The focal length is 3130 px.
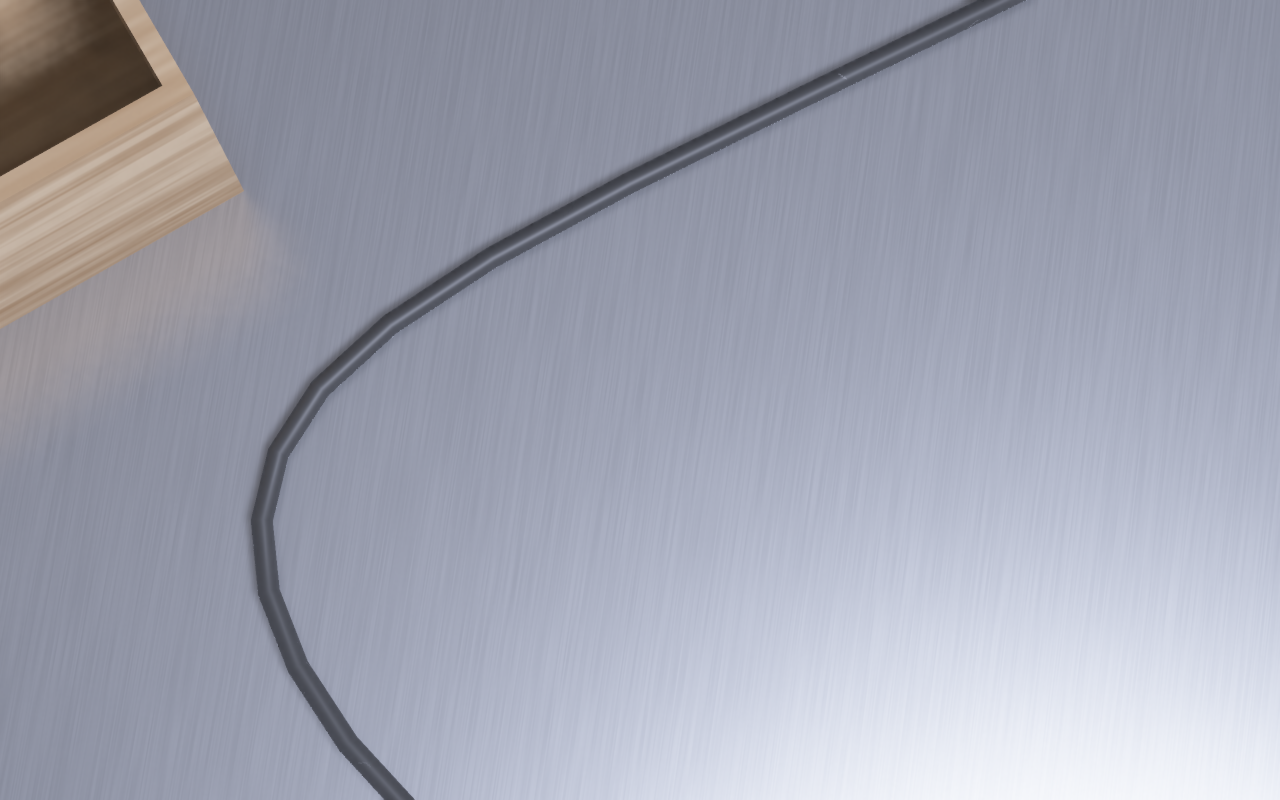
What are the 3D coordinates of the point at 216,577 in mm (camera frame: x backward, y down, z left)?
(-759, 43, 103)

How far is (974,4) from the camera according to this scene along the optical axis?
0.780 m

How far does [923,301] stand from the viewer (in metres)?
0.771

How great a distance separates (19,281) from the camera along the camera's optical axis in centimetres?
74.4

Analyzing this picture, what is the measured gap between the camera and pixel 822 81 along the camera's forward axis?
0.776 metres

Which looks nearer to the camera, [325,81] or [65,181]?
[65,181]

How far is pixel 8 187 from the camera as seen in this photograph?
68.6cm

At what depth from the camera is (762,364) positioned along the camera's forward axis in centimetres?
76.9

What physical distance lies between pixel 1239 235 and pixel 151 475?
10.79 inches

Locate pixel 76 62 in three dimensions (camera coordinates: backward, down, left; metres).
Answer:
(-0.779, -0.084, 0.140)

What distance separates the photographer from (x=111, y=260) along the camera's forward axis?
30.28 inches

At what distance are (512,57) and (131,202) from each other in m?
0.107

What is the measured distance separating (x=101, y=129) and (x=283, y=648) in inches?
5.46

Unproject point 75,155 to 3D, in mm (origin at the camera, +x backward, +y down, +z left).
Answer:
(-688, -54, 124)

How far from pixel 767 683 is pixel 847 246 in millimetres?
110

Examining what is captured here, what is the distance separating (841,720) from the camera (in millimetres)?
753

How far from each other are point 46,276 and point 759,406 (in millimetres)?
175

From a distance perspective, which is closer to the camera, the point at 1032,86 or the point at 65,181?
the point at 65,181

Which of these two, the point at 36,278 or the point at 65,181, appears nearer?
the point at 65,181

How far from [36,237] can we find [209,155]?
0.045 m

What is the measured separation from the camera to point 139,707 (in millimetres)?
754
